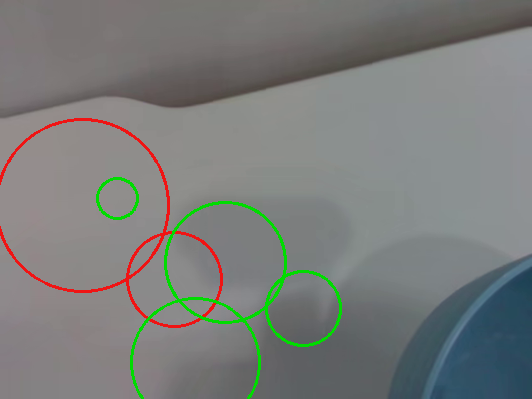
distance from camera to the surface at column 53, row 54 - 32.9 centimetres
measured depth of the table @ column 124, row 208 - 32.1 centimetres
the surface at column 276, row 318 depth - 28.1 centimetres
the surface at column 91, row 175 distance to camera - 33.4 centimetres
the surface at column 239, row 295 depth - 28.8 centimetres
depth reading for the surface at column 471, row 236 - 30.4 centimetres
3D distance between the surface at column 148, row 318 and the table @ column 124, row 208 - 7.6 centimetres
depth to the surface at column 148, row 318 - 28.2 centimetres
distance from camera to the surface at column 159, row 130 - 34.8 centimetres
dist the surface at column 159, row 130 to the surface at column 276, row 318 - 15.3 centimetres
